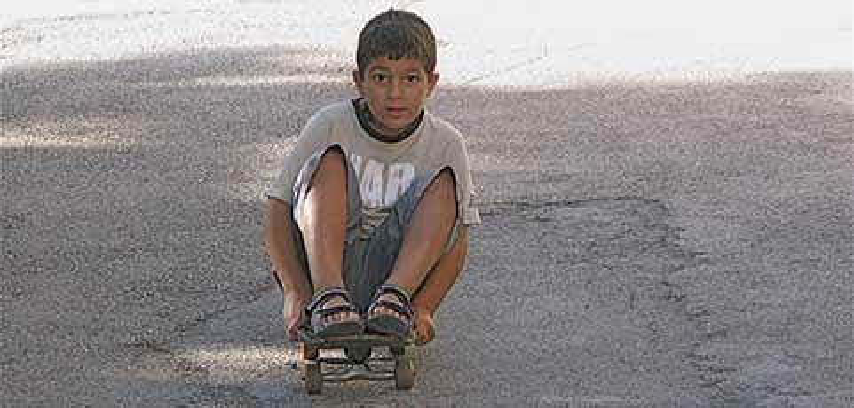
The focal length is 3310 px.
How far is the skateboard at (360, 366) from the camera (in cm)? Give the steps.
Edge pixels: (290, 364), (415, 372)
True span ≈ 30.3 cm
Apparent span = √((415 − 290)² + (372 − 364)²) = 125 px
Depth = focal length × true span / apparent span = 3310 × 30.3 / 125 = 802.3 cm
